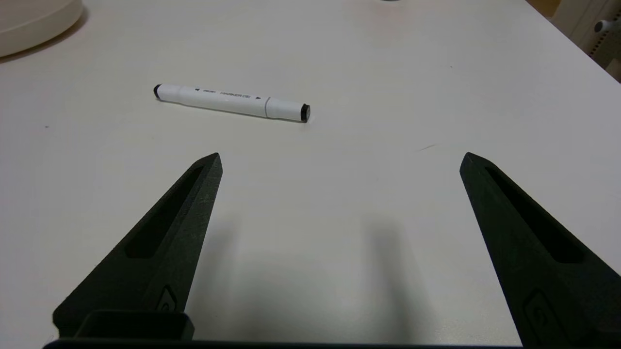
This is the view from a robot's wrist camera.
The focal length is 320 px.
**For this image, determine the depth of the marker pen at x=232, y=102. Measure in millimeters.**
264 mm

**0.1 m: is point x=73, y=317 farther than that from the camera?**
no

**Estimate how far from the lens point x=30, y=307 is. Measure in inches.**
6.5 in

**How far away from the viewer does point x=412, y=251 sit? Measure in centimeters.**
18.3 cm

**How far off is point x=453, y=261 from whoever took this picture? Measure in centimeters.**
17.8 cm

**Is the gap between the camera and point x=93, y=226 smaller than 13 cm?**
no

